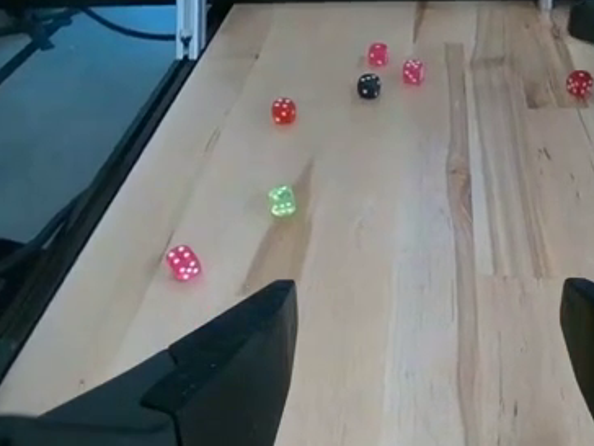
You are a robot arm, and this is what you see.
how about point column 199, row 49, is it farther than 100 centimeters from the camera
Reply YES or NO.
NO.

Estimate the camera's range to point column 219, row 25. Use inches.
About 20.3 inches.

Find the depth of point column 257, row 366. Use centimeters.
About 8.4 centimeters.

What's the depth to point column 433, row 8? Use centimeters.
About 48.1 centimeters.

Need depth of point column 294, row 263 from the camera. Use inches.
About 11.7 inches.

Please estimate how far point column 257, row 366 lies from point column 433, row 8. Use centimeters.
About 47.6 centimeters.

